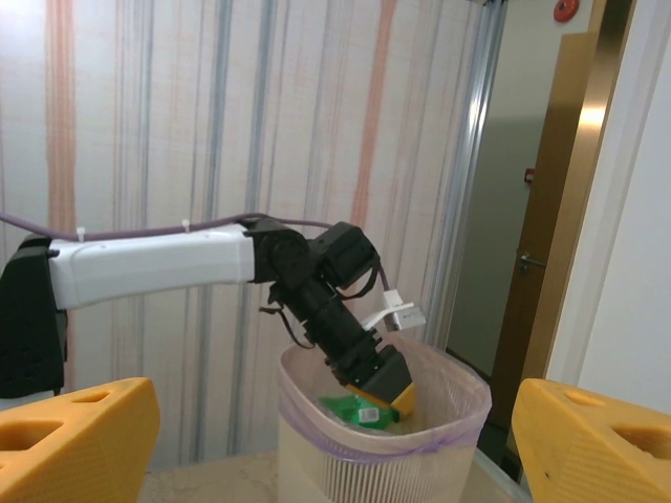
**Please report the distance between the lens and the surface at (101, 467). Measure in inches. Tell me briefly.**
The depth of the surface at (101, 467) is 2.9in.

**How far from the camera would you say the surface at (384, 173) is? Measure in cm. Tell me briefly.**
From the lens, the surface at (384, 173) is about 86.2cm away.

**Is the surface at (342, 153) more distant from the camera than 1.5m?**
no

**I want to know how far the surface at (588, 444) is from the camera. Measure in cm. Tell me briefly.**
Measured from the camera, the surface at (588, 444) is 6.8cm away.

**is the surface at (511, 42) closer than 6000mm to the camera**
yes

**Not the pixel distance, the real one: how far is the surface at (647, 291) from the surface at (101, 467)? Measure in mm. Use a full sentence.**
In the real scene, the surface at (647, 291) and the surface at (101, 467) are separated by 808mm, point to point.

